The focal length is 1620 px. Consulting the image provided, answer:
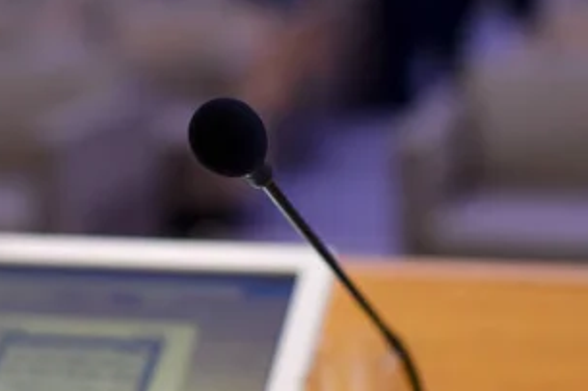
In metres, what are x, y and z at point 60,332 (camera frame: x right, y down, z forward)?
(-0.18, 0.10, 1.22)

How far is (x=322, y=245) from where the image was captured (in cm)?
112

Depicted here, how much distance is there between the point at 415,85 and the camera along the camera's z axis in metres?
7.47

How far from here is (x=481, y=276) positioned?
6.23 feet

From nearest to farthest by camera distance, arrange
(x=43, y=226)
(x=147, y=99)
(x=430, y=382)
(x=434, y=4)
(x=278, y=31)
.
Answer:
(x=430, y=382), (x=43, y=226), (x=147, y=99), (x=278, y=31), (x=434, y=4)

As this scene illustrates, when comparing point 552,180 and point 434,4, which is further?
point 434,4

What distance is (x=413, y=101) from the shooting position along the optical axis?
24.2 ft

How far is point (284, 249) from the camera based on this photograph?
1217 millimetres

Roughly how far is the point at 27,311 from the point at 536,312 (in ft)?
2.34

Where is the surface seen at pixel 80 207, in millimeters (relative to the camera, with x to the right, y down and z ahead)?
(-524, 28, 3949)

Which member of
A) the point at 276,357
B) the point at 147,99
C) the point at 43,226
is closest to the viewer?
the point at 276,357

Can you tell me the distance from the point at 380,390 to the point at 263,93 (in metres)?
4.17

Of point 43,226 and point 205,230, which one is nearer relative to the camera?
point 43,226

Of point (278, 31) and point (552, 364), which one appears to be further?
point (278, 31)

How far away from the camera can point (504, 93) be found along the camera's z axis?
13.1 ft

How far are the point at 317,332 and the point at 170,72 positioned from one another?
3.96 m

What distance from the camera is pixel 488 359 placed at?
5.42ft

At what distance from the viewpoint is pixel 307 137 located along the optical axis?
6336mm

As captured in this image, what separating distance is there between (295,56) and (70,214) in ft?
7.83

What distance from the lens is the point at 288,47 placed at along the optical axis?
5988mm

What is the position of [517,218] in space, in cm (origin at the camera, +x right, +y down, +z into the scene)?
(51, 5, 371)

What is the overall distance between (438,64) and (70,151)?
376 cm

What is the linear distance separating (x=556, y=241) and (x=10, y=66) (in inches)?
63.1
